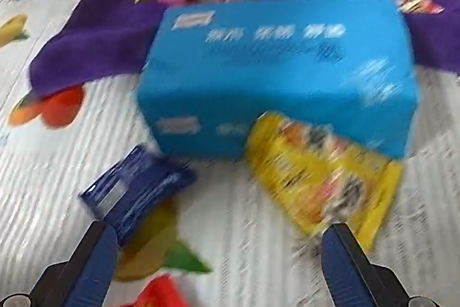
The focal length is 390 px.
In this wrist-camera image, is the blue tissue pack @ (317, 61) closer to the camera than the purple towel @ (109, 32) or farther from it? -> closer
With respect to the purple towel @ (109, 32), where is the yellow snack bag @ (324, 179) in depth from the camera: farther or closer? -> closer
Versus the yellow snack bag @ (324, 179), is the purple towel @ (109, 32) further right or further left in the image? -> left
